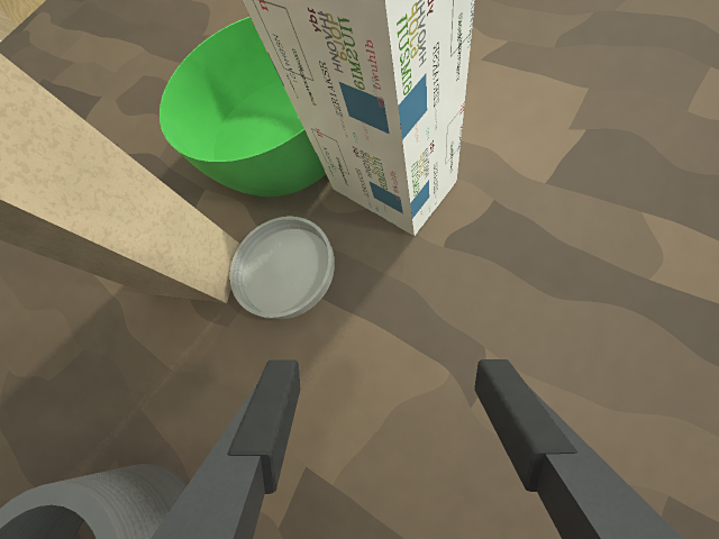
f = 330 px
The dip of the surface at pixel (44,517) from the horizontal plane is 90°.
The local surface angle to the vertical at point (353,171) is 0°.
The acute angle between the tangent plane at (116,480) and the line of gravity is 0°.
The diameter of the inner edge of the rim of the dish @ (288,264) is 6.3 cm.
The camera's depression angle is 65°.
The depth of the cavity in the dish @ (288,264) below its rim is 1.1 cm.
